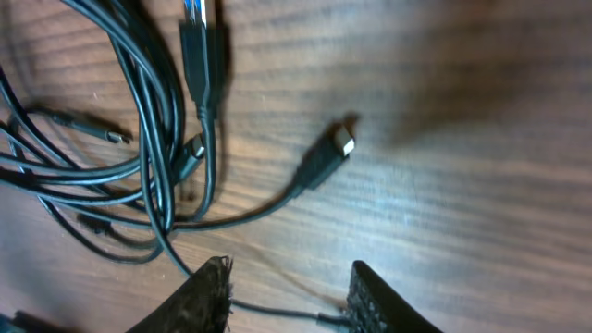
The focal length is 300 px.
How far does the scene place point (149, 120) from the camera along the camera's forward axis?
0.128 m

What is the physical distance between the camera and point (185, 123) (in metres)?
0.136

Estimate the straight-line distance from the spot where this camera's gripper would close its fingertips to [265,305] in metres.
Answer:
0.122

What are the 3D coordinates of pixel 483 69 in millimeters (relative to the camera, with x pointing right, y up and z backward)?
(55, 27, -85)

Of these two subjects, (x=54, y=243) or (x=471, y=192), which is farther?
(x=54, y=243)

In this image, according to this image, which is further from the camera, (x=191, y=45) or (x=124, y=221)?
(x=124, y=221)

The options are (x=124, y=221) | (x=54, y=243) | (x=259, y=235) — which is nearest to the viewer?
(x=259, y=235)

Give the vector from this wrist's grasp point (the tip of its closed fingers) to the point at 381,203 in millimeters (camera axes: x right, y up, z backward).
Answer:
(36, 19, -28)

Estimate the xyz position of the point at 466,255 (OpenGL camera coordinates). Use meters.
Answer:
(0.071, -0.037, -0.122)

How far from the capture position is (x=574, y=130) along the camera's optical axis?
86 millimetres

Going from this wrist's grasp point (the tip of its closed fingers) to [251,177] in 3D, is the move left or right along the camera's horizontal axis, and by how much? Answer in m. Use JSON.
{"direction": "left", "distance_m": 0.020}

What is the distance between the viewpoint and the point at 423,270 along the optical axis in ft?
0.442

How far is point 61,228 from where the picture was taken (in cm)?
25.1

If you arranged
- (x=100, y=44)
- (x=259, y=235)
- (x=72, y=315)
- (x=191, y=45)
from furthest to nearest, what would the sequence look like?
(x=72, y=315) > (x=259, y=235) > (x=100, y=44) > (x=191, y=45)

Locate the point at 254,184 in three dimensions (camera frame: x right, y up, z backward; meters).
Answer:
(-0.018, -0.009, -0.142)

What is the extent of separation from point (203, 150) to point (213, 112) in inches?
0.89

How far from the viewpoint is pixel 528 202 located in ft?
0.332

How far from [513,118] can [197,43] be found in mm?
105

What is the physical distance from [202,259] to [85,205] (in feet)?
0.299

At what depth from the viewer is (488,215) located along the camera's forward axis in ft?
0.358

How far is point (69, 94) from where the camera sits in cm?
15.4

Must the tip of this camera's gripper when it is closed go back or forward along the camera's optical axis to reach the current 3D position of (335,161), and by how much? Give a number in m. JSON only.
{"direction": "forward", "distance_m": 0.021}

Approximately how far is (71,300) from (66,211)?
0.198m

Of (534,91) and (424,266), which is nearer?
(534,91)

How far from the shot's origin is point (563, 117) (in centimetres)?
8.5

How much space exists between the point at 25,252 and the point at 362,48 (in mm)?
402

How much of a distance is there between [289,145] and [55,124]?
14.6 cm
